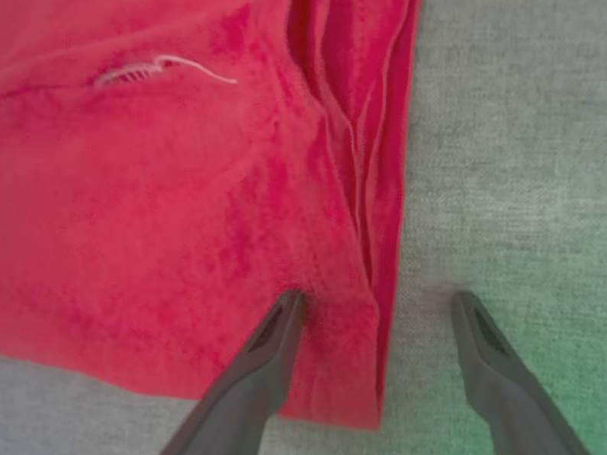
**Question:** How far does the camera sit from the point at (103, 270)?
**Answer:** Depth: 126 mm.

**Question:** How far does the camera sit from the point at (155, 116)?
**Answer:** Depth: 120 mm.

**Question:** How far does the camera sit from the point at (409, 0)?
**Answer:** Depth: 92 mm.

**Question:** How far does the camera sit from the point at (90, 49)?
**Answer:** Depth: 123 mm.

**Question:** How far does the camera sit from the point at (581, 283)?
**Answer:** Depth: 78 mm.

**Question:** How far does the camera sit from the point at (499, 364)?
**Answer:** Depth: 68 mm.

